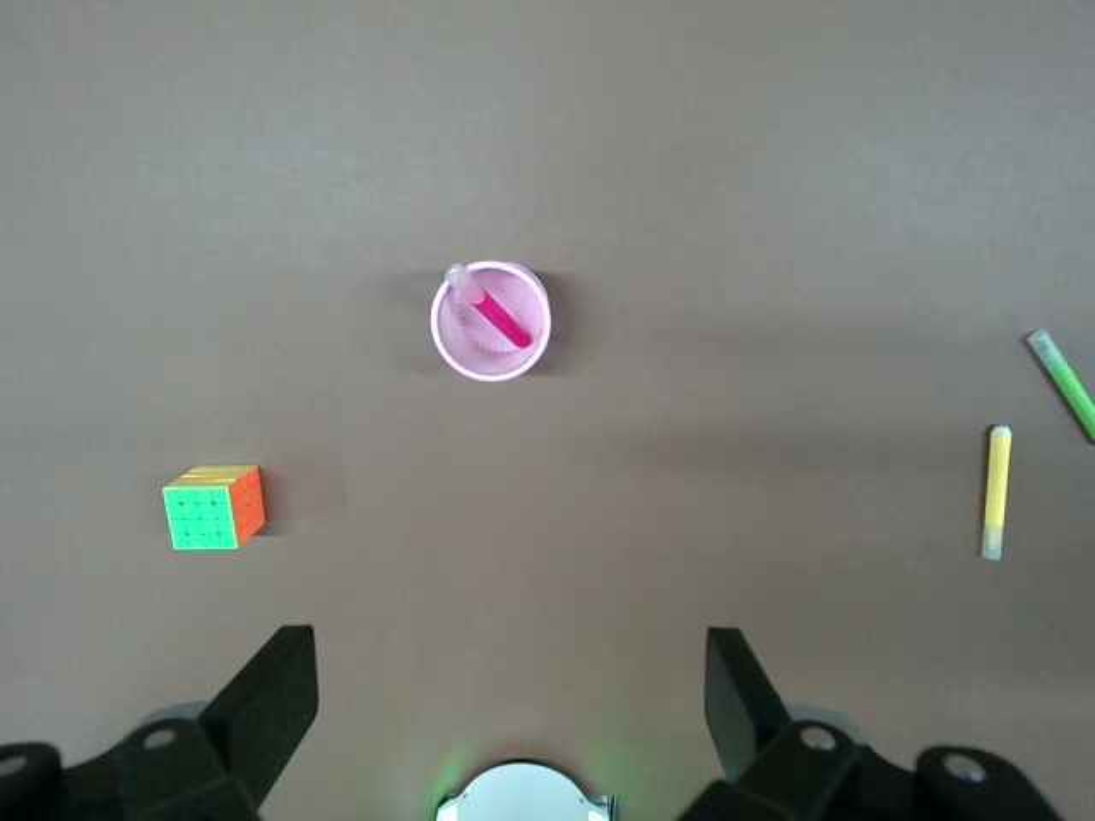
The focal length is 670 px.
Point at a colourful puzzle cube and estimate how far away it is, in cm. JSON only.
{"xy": [214, 503], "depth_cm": 57.4}
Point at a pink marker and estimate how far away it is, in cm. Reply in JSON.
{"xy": [457, 277], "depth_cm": 48.3}
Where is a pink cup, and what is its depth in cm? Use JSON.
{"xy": [473, 346], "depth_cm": 57.5}
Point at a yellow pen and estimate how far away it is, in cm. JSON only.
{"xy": [1001, 435], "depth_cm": 60.2}
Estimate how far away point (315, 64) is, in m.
0.54
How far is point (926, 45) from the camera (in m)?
0.53
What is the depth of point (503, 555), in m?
0.65
